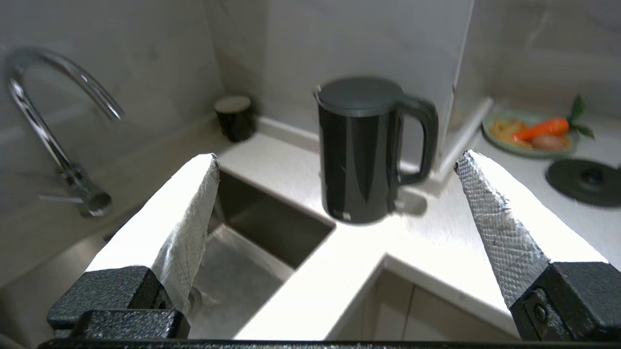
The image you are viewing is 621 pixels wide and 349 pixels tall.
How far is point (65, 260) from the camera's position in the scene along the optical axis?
1.733ft

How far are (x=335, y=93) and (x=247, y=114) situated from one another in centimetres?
32.4

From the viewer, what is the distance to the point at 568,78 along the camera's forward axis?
27.65 inches

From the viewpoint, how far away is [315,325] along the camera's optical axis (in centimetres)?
41.1

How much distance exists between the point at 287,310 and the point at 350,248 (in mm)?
143

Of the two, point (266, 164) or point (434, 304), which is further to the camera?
point (266, 164)

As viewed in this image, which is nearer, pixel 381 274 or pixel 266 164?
pixel 381 274

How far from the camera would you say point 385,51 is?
0.494m

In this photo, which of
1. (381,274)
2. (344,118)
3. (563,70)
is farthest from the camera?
(563,70)

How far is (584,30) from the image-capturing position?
64.6 cm

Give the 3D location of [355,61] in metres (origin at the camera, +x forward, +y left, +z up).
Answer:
(0.531, -0.074, 0.200)

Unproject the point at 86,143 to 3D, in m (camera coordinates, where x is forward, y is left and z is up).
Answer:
(0.576, 0.417, 0.068)

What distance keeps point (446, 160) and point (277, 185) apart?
1.099 ft

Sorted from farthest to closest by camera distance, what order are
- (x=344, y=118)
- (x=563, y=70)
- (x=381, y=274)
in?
(x=563, y=70)
(x=381, y=274)
(x=344, y=118)

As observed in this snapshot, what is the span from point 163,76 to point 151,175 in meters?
0.215

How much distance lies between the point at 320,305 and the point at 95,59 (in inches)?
21.87

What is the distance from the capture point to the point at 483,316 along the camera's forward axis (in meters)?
0.427

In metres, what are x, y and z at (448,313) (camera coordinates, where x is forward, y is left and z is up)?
(0.475, -0.206, -0.204)

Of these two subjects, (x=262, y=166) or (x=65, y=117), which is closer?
(x=65, y=117)

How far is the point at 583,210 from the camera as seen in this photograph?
538mm

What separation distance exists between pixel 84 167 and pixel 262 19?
44.0 cm

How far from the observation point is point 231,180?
0.703 m

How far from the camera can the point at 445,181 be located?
592 millimetres
